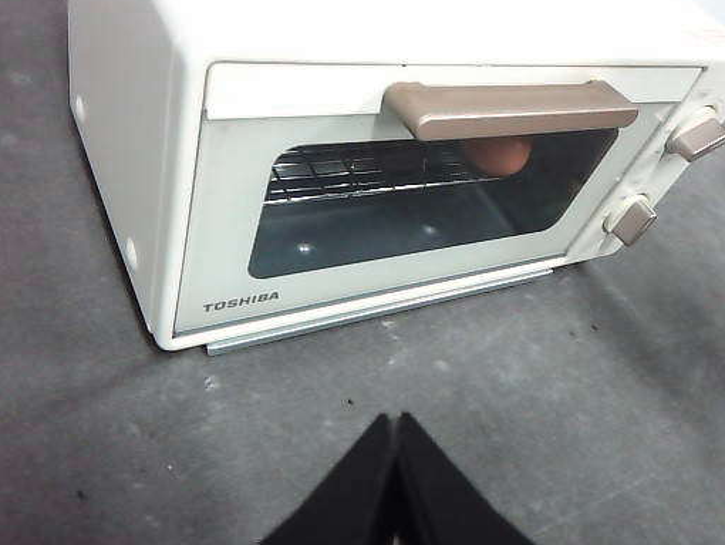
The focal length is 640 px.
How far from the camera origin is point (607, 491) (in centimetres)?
39.2

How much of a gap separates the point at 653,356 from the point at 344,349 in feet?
0.814

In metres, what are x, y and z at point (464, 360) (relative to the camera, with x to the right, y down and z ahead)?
(0.068, 0.059, 0.429)

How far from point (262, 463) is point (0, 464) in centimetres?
12.0

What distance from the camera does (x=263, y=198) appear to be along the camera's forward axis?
0.289m

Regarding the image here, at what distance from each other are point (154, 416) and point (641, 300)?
1.285 ft

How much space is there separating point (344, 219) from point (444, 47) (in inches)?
5.31

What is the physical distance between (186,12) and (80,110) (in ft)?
0.664

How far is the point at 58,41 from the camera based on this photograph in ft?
1.748

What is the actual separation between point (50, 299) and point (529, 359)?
0.998 ft

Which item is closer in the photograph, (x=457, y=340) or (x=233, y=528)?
(x=233, y=528)

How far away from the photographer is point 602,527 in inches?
14.71

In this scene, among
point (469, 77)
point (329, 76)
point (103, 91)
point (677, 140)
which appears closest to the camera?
point (329, 76)

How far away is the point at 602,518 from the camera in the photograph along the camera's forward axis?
1.238ft

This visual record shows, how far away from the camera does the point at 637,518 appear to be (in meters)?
0.385

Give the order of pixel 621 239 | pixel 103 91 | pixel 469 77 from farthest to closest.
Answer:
pixel 621 239, pixel 103 91, pixel 469 77

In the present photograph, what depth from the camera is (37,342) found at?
35.3cm

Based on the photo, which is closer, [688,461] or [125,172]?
[125,172]

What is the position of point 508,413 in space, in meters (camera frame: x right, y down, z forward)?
(0.093, 0.090, 0.410)

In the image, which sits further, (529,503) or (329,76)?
(529,503)

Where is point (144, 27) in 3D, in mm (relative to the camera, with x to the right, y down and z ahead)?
(-83, -94, 253)

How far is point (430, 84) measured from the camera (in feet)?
0.888

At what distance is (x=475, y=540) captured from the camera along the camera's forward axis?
0.246 feet
